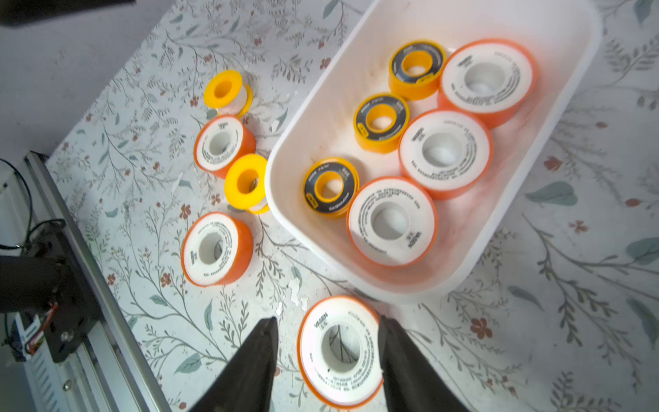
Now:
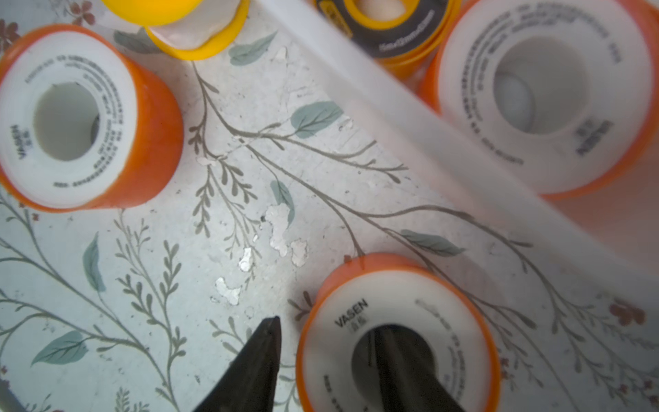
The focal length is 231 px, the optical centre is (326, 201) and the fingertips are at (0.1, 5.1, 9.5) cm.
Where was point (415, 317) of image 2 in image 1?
[349, 320]
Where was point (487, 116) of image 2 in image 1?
[369, 234]
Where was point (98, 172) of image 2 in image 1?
[220, 268]
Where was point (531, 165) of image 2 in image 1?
[390, 253]
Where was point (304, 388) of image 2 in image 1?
[301, 361]
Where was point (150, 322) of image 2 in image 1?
[232, 346]
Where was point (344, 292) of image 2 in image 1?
[317, 310]
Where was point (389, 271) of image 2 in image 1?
[337, 299]
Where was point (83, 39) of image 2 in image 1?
[220, 215]
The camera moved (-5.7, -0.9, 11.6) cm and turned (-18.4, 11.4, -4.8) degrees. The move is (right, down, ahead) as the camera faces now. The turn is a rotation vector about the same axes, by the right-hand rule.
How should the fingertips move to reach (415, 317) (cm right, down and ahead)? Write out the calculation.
Match in image 1: (349, 320)
Lens distortion: small
With the camera's turn undone = (349, 320) rotated by (18.4, -11.4, 4.8) degrees = (296, 237)
Parallax in x = 296 - 415 = -119 px
Pixels from centre = 296 - 326 = -30 px
Depth = (focal length * move right - pixels from centre * move ahead) / parallax = (231 * (-5.7) - (-30) * 11.6) / (-119) = (-1316.7 - (-348)) / (-119) = -968.7 / (-119) = 8.1 cm
Right of the camera: about 3.2 cm
Down from the camera: about 3.8 cm
Offset = (right, down, depth) - fingertips = (3.2, 3.8, 8.1) - (0.1, 5.1, 9.5) = (3.1, -1.3, -1.4) cm
If I closed now, would that point be between the fingertips? maybe
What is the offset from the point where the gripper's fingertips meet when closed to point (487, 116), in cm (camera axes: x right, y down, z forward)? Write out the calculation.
Match in image 1: (369, 234)
Lens distortion: small
With the camera's turn undone = (369, 234) rotated by (18.4, -11.4, 4.8) degrees = (323, 161)
Parallax in x = 323 - 487 = -164 px
Pixels from centre = 323 - 326 = -3 px
Depth = (focal length * move right - pixels from centre * move ahead) / parallax = (231 * (-5.7) - (-3) * 11.6) / (-164) = (-1316.7 - (-34.8)) / (-164) = -1281.9 / (-164) = 7.8 cm
Right of the camera: about 5.5 cm
Down from the camera: about -2.7 cm
Offset = (right, down, depth) - fingertips = (5.5, -2.7, 7.8) - (0.1, 5.1, 9.5) = (5.4, -7.8, -1.7) cm
If I closed now, would that point be between the fingertips? no
